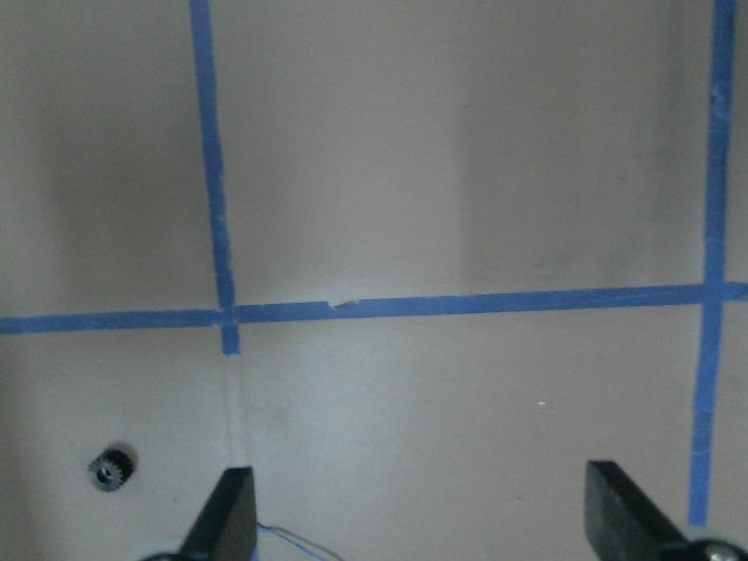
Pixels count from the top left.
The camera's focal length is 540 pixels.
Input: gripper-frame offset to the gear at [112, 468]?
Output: Left by 0.161 m, down by 0.064 m, forward by 0.140 m
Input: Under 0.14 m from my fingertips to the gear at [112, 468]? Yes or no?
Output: No
